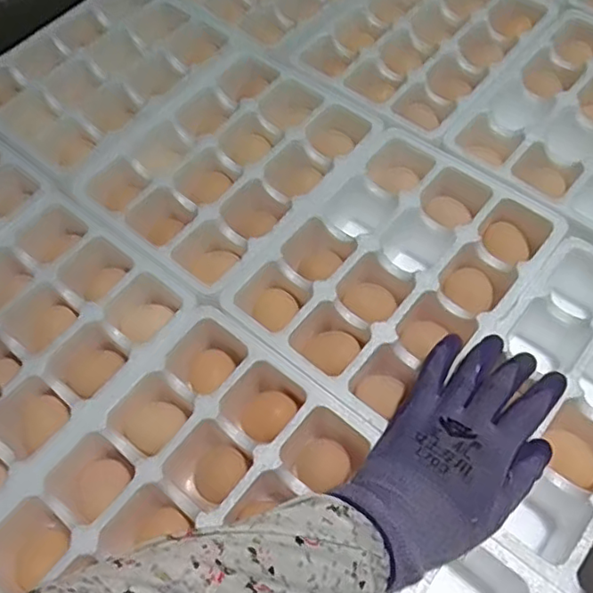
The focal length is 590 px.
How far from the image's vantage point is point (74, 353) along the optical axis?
1.531ft

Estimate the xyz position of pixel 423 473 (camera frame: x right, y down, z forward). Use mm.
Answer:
(77, 107, 357)

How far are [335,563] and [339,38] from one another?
0.517 meters

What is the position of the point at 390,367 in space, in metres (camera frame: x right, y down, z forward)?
(0.076, 0.057, 0.471)

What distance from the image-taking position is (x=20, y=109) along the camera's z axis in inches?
22.78

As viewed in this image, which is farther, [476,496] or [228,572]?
[476,496]

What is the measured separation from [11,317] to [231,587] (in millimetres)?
303

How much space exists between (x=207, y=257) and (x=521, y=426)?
290 mm

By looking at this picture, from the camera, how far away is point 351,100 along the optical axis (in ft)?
1.842

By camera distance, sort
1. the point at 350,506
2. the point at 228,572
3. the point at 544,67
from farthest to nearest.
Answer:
the point at 544,67 → the point at 350,506 → the point at 228,572

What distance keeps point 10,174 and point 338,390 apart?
0.368 metres

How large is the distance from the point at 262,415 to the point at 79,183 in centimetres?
27.2

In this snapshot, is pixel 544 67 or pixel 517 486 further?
pixel 544 67

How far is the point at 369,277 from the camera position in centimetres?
51.6

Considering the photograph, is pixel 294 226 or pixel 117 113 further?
pixel 117 113

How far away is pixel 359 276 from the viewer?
20.18 inches

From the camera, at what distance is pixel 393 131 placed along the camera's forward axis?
21.59 inches

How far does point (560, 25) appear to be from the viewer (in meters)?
0.600

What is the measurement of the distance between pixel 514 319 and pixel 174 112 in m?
0.370

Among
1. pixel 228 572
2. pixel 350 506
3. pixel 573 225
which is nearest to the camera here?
pixel 228 572

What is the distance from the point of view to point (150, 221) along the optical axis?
1.707ft

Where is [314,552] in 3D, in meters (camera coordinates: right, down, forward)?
(0.010, 0.135, 0.310)

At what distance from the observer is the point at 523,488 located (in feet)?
1.196
